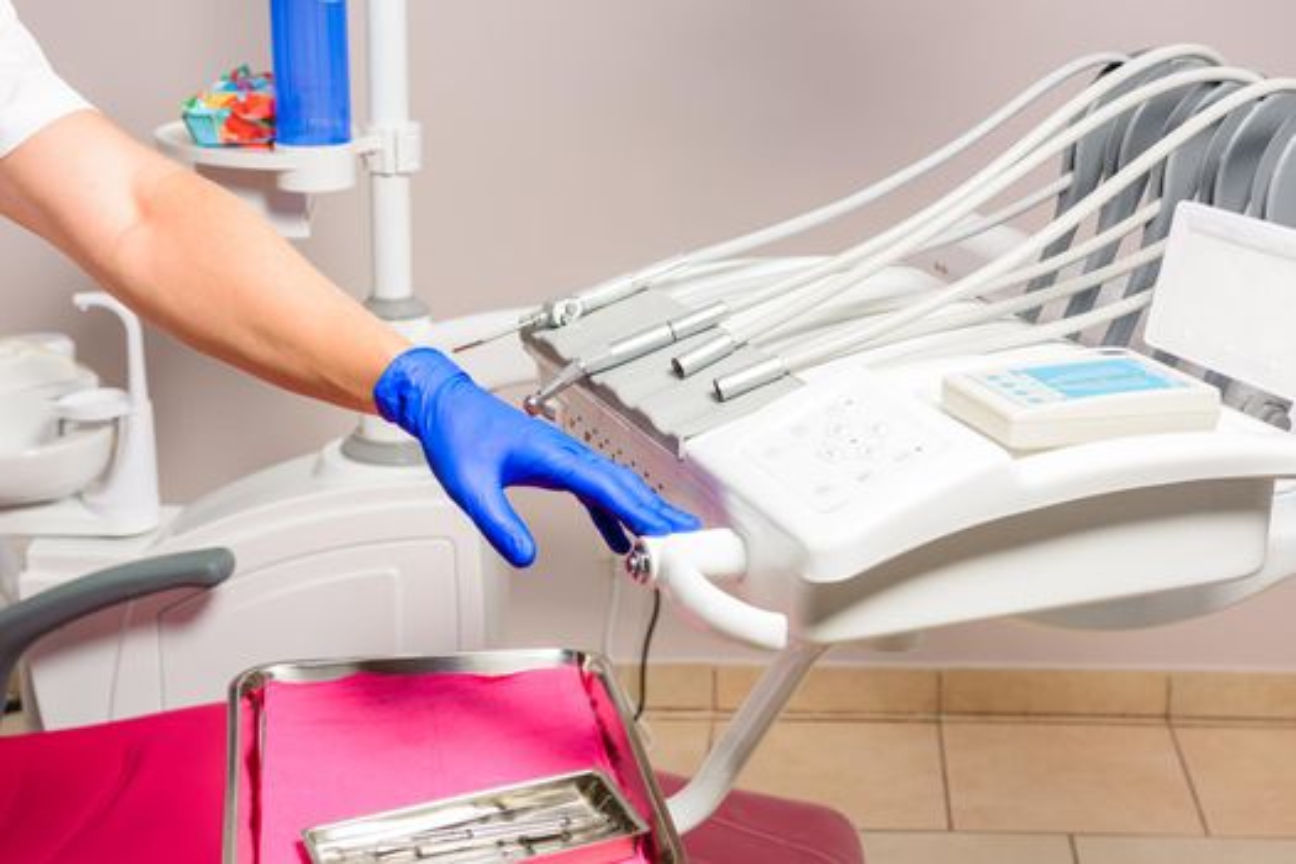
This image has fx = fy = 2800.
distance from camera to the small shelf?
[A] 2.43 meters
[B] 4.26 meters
A
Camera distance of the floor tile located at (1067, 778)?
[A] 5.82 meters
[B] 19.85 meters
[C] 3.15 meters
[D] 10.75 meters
C
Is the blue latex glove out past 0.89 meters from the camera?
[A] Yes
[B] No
A
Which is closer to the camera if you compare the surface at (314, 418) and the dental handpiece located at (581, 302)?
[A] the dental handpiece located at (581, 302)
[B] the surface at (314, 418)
A
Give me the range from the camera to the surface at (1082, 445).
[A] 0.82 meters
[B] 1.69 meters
B
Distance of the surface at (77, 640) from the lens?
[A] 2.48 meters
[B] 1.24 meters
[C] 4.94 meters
A
